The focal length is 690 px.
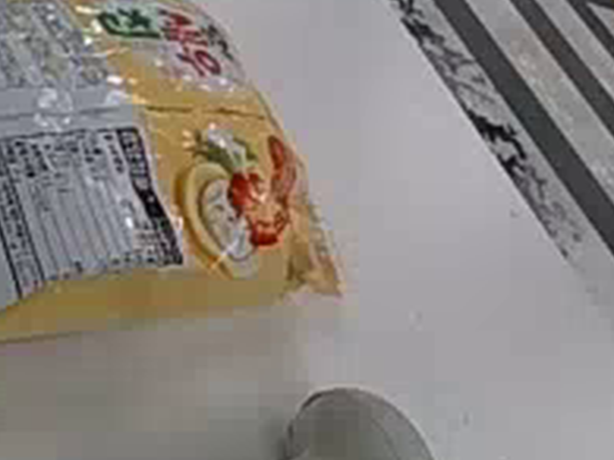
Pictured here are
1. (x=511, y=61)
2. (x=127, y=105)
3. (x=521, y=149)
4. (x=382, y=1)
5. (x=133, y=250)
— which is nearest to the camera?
(x=133, y=250)

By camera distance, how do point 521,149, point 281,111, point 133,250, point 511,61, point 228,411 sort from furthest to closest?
1. point 511,61
2. point 521,149
3. point 281,111
4. point 228,411
5. point 133,250

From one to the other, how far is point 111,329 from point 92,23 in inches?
5.05

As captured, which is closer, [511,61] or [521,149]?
[521,149]

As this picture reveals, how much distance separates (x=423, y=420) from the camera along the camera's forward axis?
0.365 m

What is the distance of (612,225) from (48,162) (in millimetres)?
2870

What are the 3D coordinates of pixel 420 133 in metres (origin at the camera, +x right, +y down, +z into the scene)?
(0.085, -0.075, 0.538)

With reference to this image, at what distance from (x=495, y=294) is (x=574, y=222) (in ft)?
7.467

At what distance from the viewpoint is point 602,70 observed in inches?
157.71

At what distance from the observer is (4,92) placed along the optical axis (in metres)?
0.227

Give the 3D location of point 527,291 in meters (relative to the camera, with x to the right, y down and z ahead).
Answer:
(0.153, 0.043, 0.505)

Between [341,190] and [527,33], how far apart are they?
344.7 centimetres

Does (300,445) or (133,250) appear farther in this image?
(300,445)

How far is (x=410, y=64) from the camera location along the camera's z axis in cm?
60.0

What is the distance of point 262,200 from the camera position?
11.29 inches

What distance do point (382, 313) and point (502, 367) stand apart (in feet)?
0.306

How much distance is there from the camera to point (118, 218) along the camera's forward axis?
231 millimetres

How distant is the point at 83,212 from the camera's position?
0.224 metres

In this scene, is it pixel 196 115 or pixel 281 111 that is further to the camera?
pixel 281 111

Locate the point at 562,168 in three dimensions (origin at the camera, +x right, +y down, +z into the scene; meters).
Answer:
(0.992, -0.245, 2.811)

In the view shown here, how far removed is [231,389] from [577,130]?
125.28 inches

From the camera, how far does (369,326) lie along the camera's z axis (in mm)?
380

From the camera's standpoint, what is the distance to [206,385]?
292 mm
